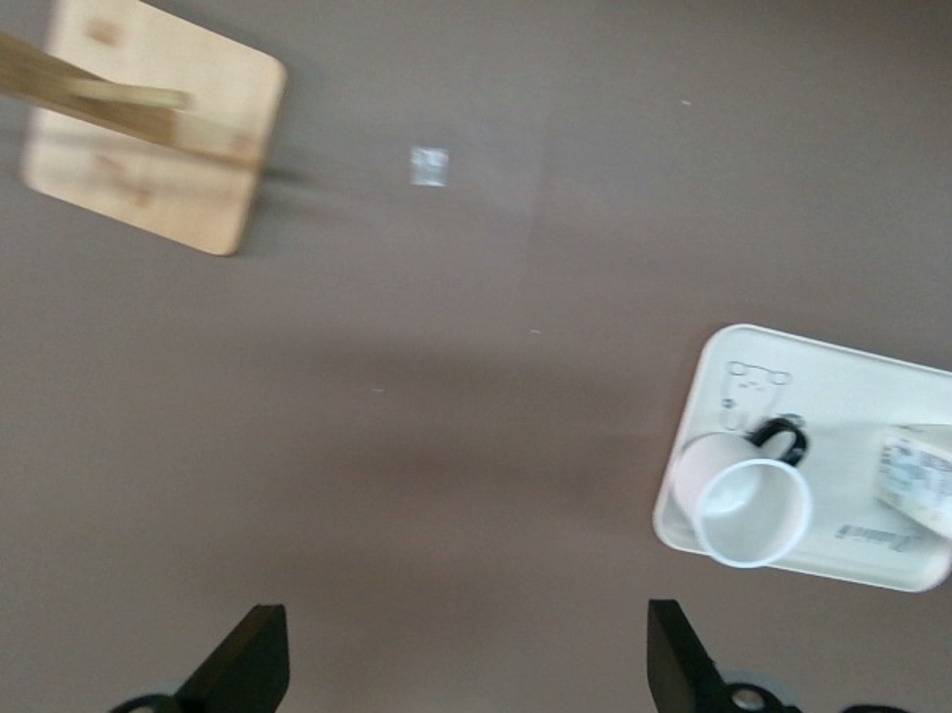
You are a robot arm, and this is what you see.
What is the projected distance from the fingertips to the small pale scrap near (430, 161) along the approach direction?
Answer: The small pale scrap near (430, 161): 349 mm.
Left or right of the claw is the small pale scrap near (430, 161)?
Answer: Left, judging by the image.
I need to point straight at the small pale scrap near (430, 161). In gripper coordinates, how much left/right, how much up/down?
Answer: Go 55 mm left and 214 mm up.
